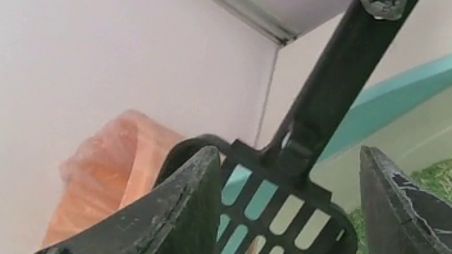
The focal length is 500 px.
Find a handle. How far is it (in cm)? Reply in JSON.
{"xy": [360, 42], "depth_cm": 19.7}
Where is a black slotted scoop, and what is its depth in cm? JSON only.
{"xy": [286, 241], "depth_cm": 25.6}
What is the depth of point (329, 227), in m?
0.246
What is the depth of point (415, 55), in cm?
63.3
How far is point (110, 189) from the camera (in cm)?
64.5
